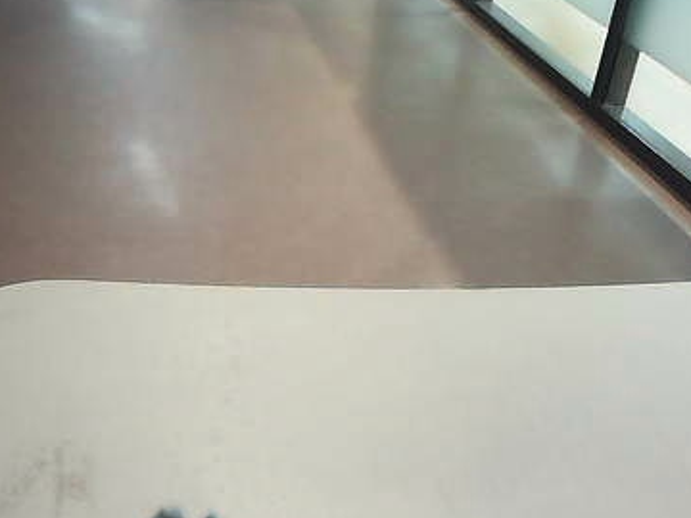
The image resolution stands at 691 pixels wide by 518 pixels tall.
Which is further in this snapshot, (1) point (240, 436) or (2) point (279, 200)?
(2) point (279, 200)

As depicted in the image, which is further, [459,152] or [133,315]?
[459,152]

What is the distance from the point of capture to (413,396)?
1.215ft

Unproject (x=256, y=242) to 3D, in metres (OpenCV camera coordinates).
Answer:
(-0.196, -0.036, 1.903)

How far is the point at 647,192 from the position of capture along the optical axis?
7.653ft

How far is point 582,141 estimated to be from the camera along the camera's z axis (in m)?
2.58

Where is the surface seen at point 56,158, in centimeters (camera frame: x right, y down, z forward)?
(-73.1, -25.4, 214.6)

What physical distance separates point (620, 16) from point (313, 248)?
4.201 ft

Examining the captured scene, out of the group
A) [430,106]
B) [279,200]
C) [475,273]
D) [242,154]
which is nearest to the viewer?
[475,273]

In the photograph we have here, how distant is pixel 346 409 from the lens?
0.36 meters

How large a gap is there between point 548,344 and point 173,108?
7.216 feet

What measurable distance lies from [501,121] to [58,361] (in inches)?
94.33

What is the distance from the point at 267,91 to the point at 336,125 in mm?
303

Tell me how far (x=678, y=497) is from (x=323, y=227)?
1.67 metres

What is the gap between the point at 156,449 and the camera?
32.6 centimetres

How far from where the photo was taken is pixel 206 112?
8.159ft

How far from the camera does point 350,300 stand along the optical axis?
16.61 inches

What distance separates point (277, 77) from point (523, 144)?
0.81 meters

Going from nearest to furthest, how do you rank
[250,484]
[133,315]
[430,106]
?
[250,484]
[133,315]
[430,106]

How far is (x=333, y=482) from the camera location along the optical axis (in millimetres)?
324

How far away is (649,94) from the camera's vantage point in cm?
256.6

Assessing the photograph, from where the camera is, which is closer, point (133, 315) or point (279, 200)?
point (133, 315)

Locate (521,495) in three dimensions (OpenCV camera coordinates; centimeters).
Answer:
(6.3, 8.6, 33.2)
